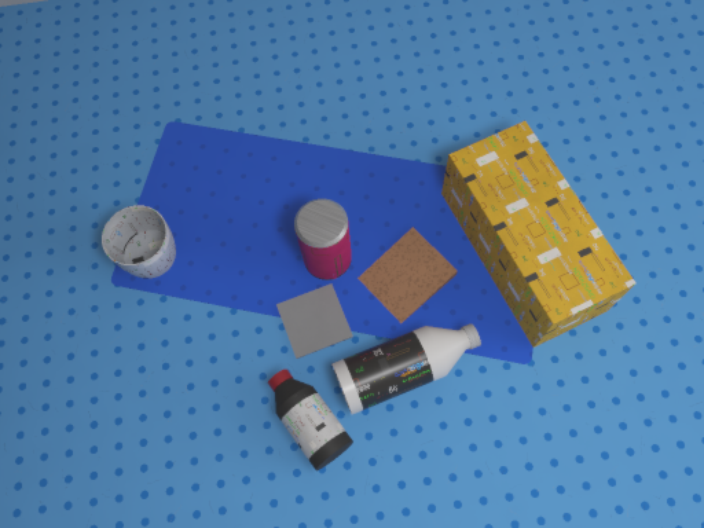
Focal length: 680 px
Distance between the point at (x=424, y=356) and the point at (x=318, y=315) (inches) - 6 in
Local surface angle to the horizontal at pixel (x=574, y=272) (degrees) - 0 deg
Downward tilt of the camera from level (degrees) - 68 deg
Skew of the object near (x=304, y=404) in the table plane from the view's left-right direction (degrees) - 53 deg
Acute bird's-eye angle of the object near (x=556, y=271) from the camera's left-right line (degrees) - 64 deg
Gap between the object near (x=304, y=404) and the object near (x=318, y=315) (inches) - 1 in
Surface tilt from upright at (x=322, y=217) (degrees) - 90 deg
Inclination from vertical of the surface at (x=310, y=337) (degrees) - 90 deg
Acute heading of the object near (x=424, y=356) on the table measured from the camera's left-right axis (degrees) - 22 deg
